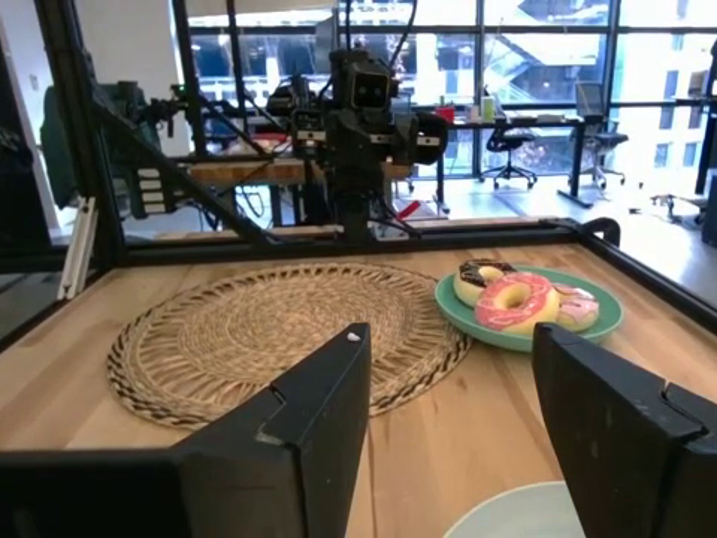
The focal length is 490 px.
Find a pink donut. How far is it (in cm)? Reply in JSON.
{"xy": [519, 304], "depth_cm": 49.8}
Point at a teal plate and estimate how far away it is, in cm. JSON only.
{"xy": [459, 314], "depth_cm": 51.8}
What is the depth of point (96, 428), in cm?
37.0
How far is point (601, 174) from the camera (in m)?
4.333
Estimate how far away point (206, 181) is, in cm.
168.5
